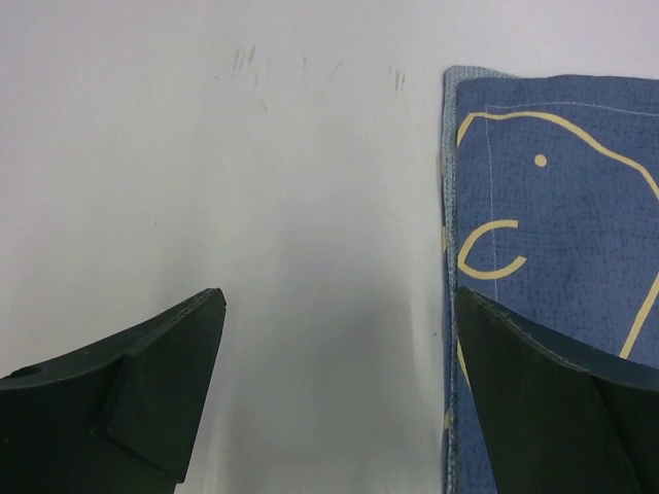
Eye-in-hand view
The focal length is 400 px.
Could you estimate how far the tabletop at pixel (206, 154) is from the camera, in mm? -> It's 212 mm away.
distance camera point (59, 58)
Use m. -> About 0.24 m from the camera.
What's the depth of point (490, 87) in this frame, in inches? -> Around 9 in.
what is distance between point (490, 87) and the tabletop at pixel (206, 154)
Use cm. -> It comes to 16 cm.
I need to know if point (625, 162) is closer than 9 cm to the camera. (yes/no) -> no
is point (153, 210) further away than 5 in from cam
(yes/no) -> yes
